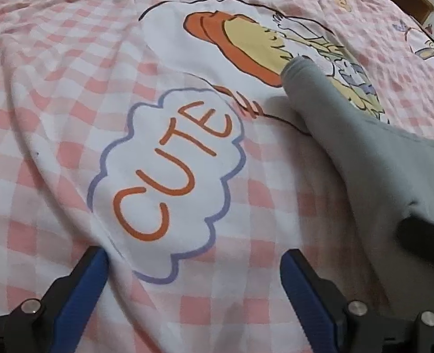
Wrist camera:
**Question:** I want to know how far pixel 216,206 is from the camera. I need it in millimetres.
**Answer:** 150 mm

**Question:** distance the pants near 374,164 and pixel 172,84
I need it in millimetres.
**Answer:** 150 mm

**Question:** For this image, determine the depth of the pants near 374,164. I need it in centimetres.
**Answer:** 14.2 cm

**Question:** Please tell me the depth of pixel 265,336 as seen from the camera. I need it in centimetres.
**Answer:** 13.8 cm

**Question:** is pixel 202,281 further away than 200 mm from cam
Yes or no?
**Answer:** no

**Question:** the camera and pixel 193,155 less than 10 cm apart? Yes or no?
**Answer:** no

